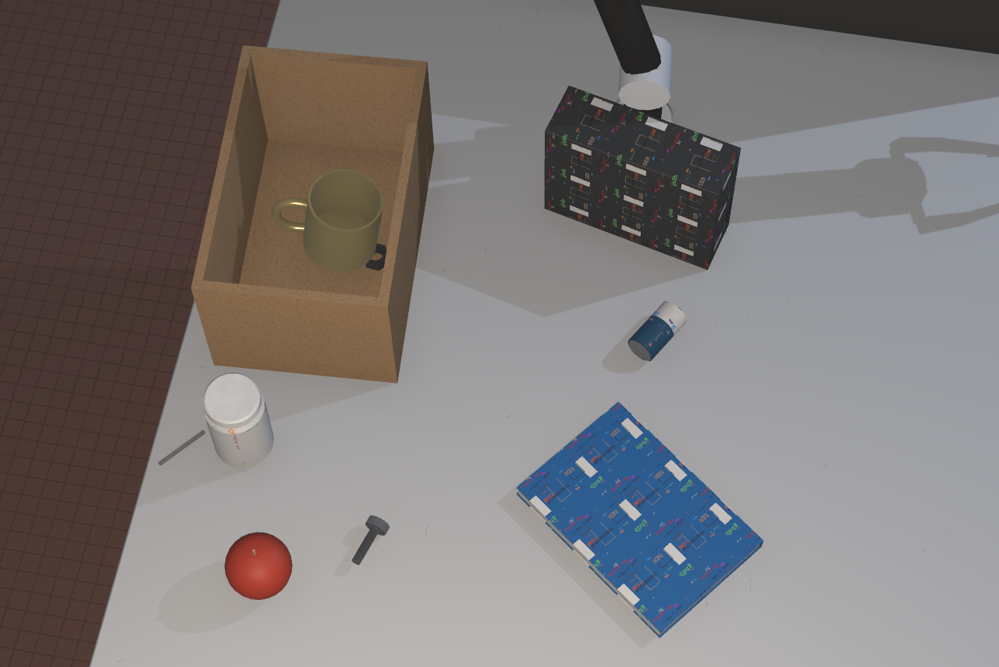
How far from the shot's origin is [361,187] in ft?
7.443

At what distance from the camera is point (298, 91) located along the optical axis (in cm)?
229.2

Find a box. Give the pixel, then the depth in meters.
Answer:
(639, 176), 2.198 meters

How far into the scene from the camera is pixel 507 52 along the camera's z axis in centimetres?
244.1

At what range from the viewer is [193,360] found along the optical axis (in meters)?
2.258

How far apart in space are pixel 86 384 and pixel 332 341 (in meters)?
1.072

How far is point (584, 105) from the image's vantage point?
221.5 centimetres

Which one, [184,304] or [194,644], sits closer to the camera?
[194,644]

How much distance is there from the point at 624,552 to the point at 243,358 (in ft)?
1.502

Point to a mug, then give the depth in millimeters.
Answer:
(338, 219), 2308 millimeters

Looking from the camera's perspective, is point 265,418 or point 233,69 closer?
point 265,418

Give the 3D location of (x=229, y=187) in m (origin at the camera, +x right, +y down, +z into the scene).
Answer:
(-0.283, -0.154, 2.198)

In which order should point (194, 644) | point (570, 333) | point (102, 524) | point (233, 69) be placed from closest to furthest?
1. point (194, 644)
2. point (570, 333)
3. point (102, 524)
4. point (233, 69)

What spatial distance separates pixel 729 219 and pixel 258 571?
65.6 cm

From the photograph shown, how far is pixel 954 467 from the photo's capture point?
2186mm

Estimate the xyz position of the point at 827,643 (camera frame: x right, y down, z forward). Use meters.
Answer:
(0.329, 0.310, 2.098)

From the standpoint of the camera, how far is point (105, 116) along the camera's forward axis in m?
3.370

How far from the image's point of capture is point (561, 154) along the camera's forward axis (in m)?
2.227

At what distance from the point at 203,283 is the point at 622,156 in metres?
0.454
